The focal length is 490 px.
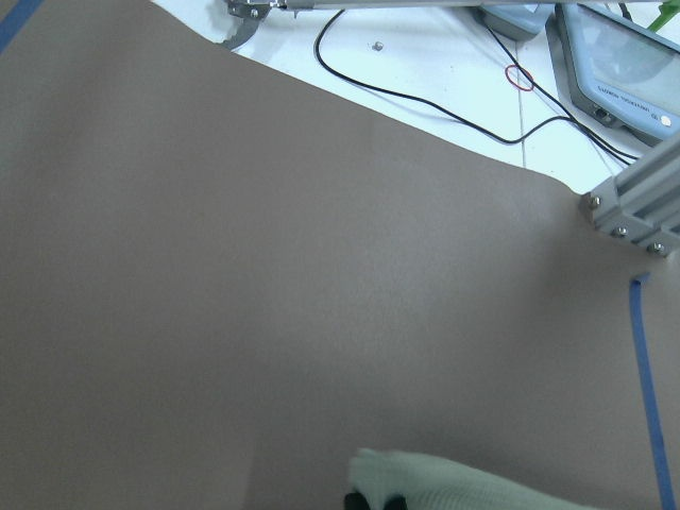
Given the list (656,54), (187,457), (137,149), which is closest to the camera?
(187,457)

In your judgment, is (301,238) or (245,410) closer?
(245,410)

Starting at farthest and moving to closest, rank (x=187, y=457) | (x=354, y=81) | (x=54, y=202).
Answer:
(x=354, y=81), (x=54, y=202), (x=187, y=457)

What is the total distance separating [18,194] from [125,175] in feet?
0.15

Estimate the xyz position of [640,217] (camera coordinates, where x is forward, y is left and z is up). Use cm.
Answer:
(32.7, -19.9, 2.7)

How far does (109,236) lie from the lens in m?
0.22

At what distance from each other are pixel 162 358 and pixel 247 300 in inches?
1.78

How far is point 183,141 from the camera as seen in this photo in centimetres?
25.6

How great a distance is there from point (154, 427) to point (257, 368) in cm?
4.7

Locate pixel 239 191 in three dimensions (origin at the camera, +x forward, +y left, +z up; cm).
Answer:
(25.5, 5.2, 3.4)

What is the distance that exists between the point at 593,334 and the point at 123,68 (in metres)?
0.31

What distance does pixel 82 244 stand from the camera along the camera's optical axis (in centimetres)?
21.3

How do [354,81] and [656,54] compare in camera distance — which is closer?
[354,81]

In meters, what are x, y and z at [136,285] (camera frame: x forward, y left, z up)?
(0.214, 0.088, -0.012)

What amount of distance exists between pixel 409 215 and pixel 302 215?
0.219 ft

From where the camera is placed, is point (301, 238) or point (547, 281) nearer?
point (301, 238)

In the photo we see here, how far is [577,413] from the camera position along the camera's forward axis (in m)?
0.27

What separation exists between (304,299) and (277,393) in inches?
1.87

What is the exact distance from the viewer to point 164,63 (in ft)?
0.90

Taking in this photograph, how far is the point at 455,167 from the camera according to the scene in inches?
12.76

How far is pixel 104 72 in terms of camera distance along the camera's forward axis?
0.846 feet

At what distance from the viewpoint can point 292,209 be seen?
0.26m

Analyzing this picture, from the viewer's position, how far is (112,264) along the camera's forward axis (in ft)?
0.70
